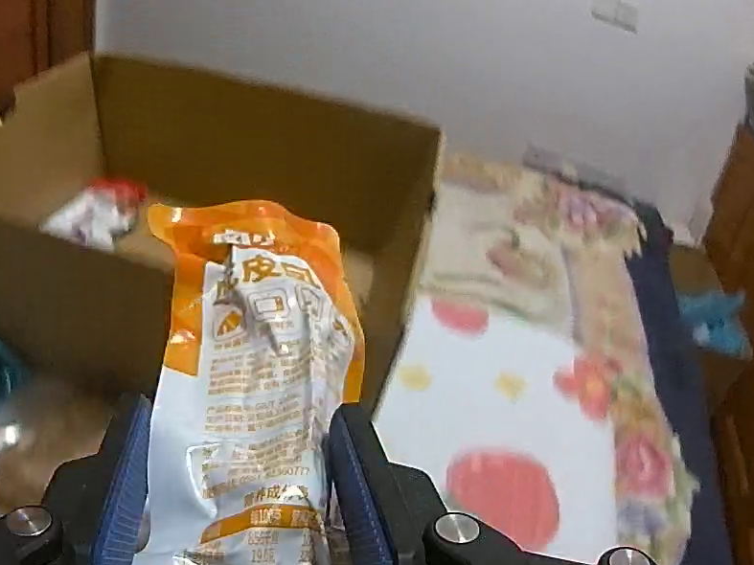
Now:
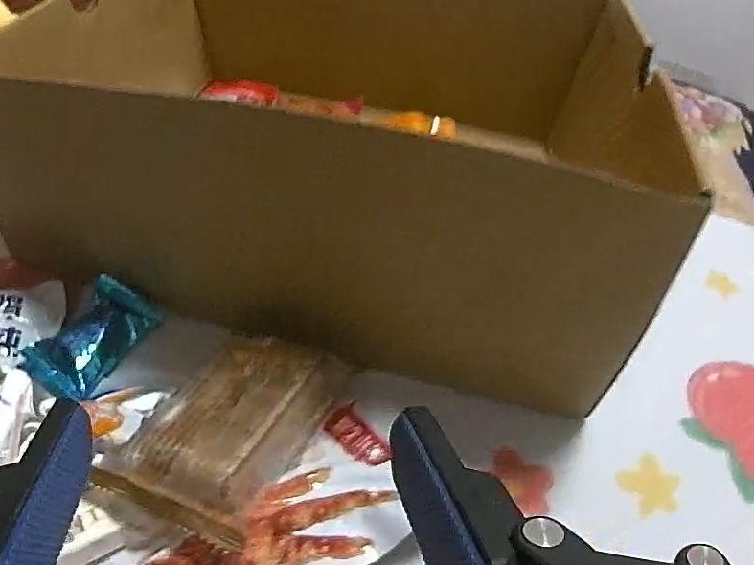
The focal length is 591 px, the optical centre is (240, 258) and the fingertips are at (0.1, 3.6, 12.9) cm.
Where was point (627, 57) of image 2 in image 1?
[424, 197]
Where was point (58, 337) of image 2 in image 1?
out of view
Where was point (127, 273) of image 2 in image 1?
[9, 336]
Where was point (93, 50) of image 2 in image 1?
[5, 152]
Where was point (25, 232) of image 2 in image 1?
out of view
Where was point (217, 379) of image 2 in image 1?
[58, 425]
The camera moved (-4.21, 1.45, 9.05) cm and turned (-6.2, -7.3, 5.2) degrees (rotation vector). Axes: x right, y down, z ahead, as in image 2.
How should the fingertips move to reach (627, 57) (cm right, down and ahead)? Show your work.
Match in image 1: (424, 197)
Lens distortion: too large to triangulate
Estimated depth: about 23.8 cm
Right of the camera: about 19.4 cm
Down from the camera: about -10.1 cm
From the fingertips = (right, down, depth) - fingertips = (19.4, -10.1, 23.8) - (0.1, 3.6, 12.9) = (19.3, -13.7, 10.9) cm
Between the fingers? no
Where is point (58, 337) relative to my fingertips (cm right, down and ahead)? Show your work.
Match in image 1: out of view, so can't triangulate
Estimated depth: about 25.1 cm
Right of the camera: about -8.0 cm
Down from the camera: about 3.5 cm
From the fingertips = (right, down, depth) - fingertips = (-8.0, 3.5, 25.1) - (0.1, 3.6, 12.9) = (-8.1, -0.1, 12.2) cm
Between the fingers? no
